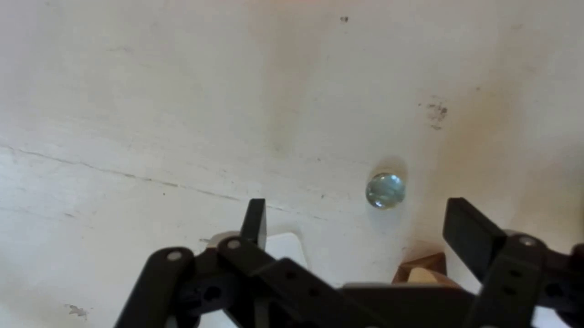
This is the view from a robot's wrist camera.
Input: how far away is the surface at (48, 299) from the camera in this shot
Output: 0.204 meters
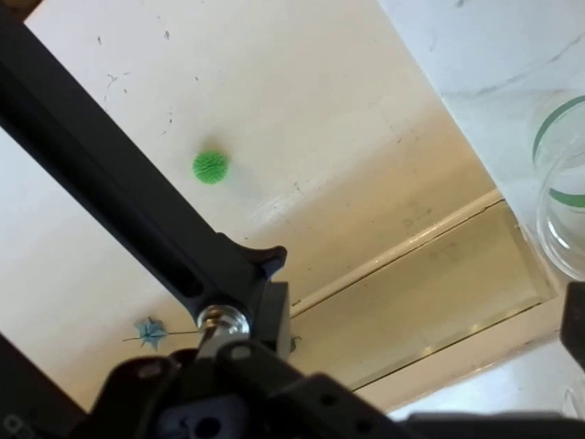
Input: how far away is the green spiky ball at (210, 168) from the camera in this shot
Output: 0.618 meters
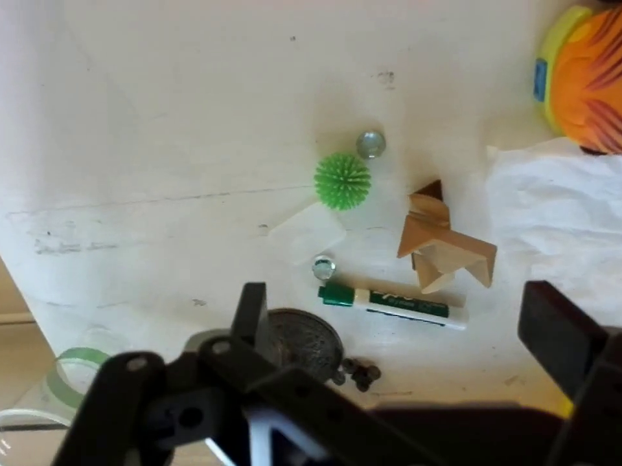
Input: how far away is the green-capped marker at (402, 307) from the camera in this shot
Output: 0.374 meters
